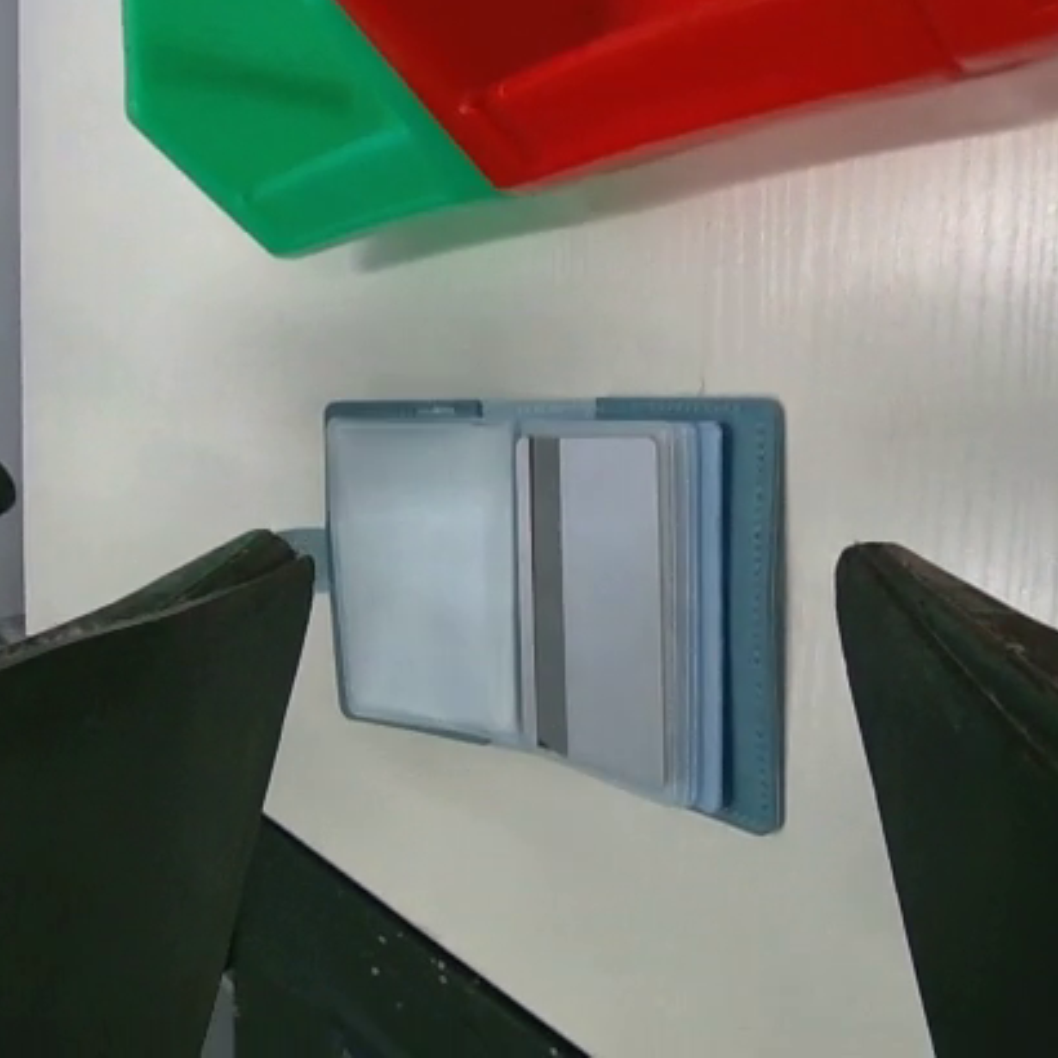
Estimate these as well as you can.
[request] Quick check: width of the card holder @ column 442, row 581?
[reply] 9.7 centimeters
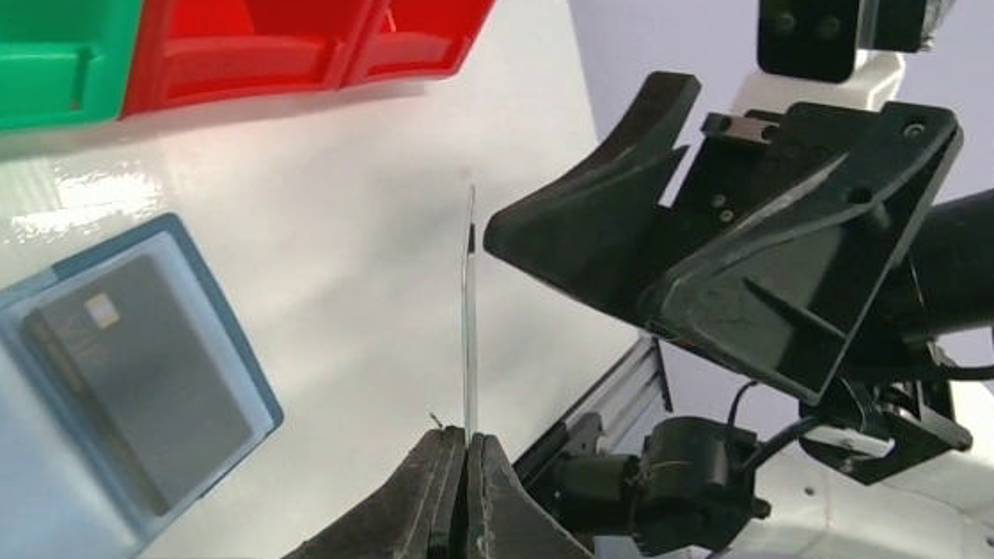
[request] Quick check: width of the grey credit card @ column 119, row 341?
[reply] 5.3 centimeters
